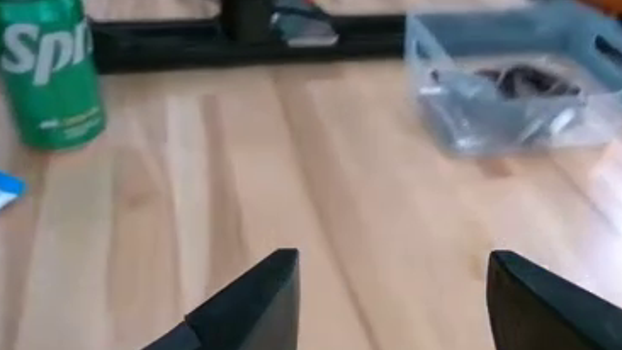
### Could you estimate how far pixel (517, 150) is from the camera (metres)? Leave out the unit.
0.464

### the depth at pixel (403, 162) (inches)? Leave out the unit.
17.6

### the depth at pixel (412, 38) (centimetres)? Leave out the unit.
48.4

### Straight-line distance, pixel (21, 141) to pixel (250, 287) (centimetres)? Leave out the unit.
41.3

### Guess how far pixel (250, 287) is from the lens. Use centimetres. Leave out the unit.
8.6

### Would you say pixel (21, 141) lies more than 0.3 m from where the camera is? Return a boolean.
true

